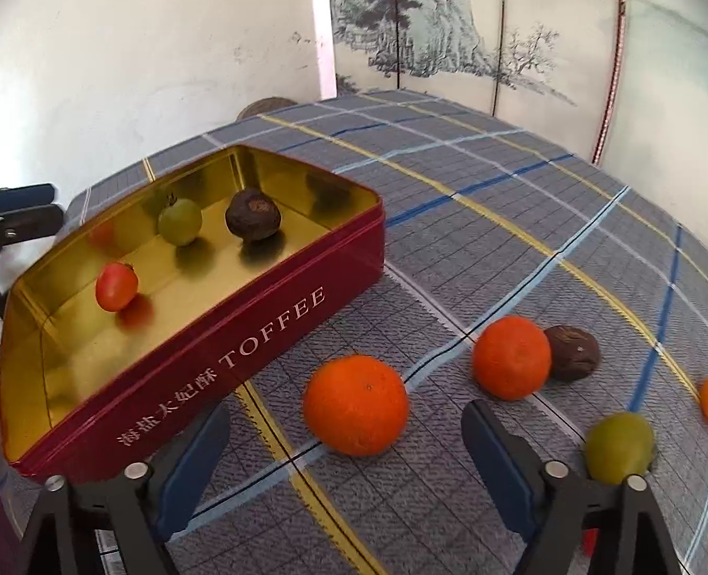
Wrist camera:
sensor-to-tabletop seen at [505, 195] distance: 27.1cm.
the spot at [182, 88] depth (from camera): 119.3cm.
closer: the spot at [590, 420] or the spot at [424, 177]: The spot at [590, 420].
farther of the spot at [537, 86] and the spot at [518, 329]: The spot at [537, 86].
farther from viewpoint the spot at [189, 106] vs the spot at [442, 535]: The spot at [189, 106].
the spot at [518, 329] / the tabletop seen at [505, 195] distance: 19.3cm.
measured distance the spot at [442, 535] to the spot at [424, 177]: 28.2cm.
